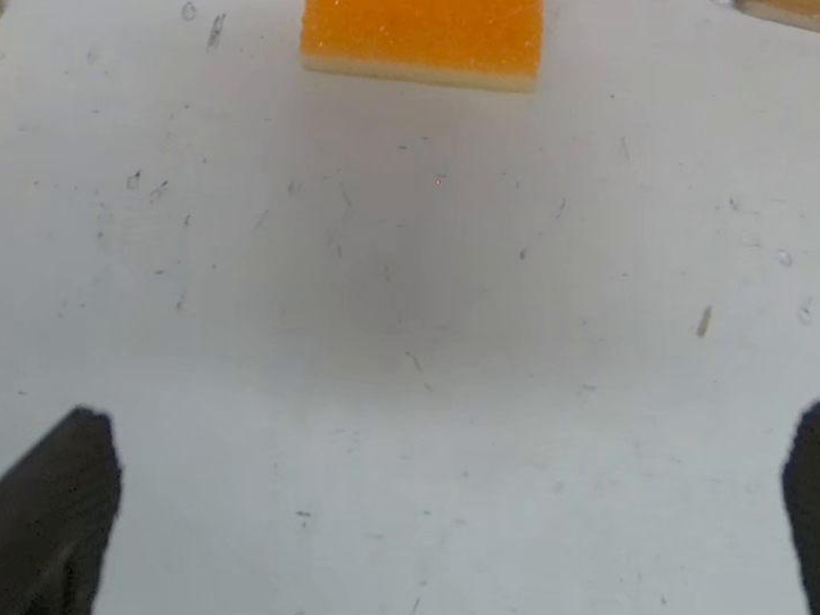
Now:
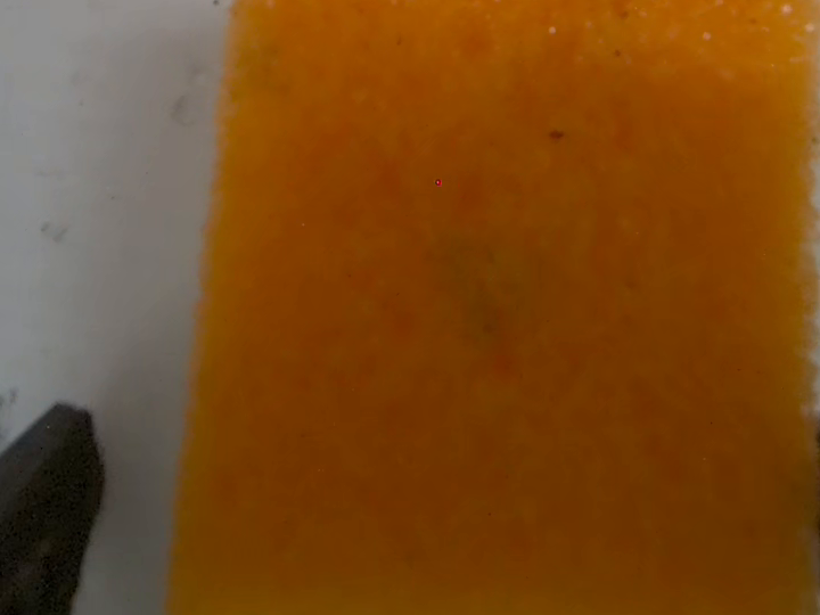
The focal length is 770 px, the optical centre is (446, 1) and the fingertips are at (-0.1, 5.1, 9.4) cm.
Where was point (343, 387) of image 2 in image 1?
out of view
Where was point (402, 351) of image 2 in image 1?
out of view
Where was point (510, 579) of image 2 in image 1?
[431, 35]
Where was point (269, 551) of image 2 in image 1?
[341, 22]
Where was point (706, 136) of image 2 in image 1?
out of view
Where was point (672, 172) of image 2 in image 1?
out of view
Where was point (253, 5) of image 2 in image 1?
out of view
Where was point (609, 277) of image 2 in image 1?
out of view
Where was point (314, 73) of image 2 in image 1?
out of view
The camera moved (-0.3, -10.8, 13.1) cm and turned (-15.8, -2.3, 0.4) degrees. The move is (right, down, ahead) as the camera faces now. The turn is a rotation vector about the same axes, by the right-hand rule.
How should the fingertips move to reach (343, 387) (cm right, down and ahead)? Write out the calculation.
Same point in image 1: out of view, so can't triangulate
Depth ≈ 8.1 cm
Right of the camera ≈ -1.1 cm
Down from the camera ≈ 3.8 cm
Offset = (right, down, depth) - fingertips = (-1.1, 3.8, 8.1) - (-0.1, 5.1, 9.4) = (-1.0, -1.3, -1.3) cm
Between the fingers? maybe
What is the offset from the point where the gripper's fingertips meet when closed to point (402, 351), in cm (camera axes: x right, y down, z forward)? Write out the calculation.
Same point in image 1: out of view, so can't triangulate
Depth ≈ 8.2 cm
Right of the camera ≈ -0.5 cm
Down from the camera ≈ 3.5 cm
Offset = (right, down, depth) - fingertips = (-0.5, 3.5, 8.2) - (-0.1, 5.1, 9.4) = (-0.4, -1.6, -1.2) cm
Between the fingers? no
